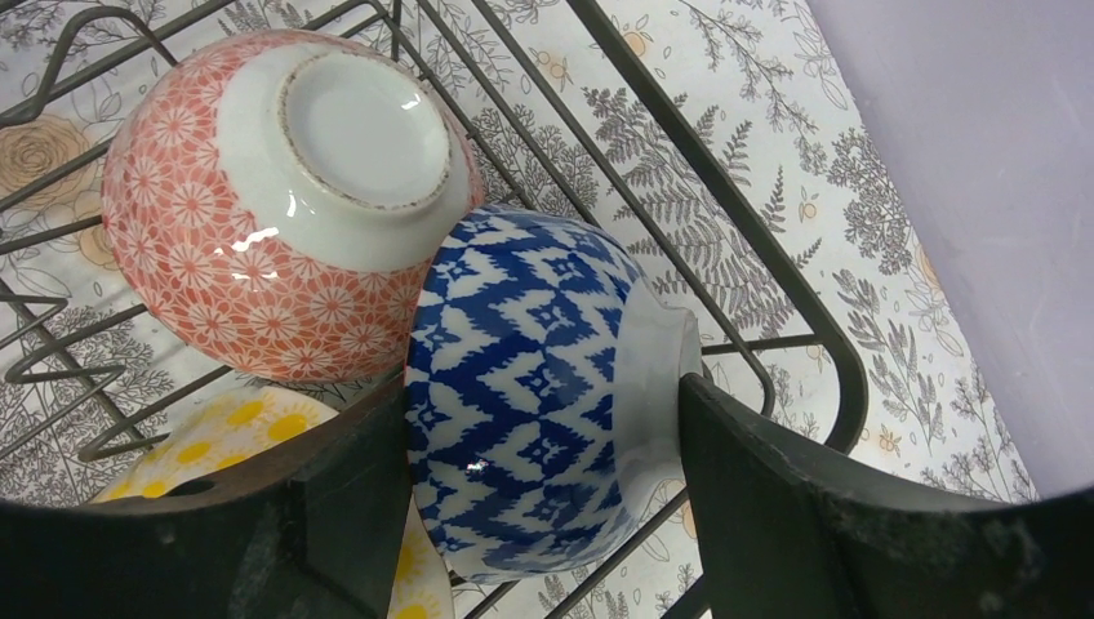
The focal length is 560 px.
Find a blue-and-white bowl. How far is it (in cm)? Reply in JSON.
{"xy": [542, 374], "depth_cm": 11.6}
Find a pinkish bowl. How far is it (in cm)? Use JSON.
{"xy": [258, 219], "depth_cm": 13.8}
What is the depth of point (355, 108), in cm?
14.7
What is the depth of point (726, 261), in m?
0.28
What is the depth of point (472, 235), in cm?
13.1
